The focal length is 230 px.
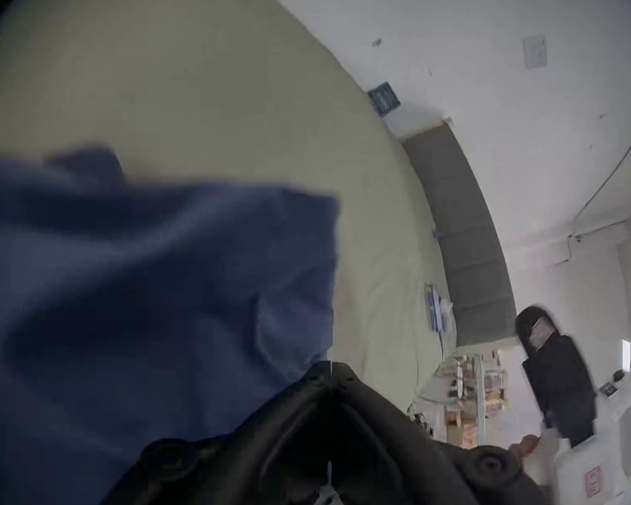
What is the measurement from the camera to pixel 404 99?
983 mm

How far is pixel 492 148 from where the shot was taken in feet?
4.304

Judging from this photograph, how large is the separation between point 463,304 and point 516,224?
1.001 metres

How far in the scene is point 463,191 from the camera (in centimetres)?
89.2

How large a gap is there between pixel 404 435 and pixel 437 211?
105.8cm

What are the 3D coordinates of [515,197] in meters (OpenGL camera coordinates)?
(1.402, 0.422, -1.229)

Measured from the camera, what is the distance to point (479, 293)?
0.799 m

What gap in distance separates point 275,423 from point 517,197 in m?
1.902

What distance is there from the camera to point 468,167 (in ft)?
2.934

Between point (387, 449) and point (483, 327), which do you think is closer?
point (387, 449)

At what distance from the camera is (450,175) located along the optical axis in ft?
3.059

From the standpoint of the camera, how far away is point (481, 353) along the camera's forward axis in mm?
764

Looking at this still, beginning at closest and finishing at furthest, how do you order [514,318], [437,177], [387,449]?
[387,449], [514,318], [437,177]

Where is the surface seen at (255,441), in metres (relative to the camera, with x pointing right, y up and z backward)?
(-0.019, -0.054, -0.051)

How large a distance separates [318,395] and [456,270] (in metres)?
0.982

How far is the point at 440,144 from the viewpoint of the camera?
978 mm

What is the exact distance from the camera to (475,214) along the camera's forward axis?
0.852 meters

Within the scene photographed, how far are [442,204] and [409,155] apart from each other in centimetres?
31.3

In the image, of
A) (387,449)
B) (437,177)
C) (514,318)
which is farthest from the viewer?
(437,177)

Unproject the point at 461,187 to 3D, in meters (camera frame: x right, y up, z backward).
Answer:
(0.651, 0.304, -0.899)

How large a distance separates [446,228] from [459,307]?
346 millimetres

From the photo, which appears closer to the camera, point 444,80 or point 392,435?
point 392,435

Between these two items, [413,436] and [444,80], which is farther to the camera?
[444,80]
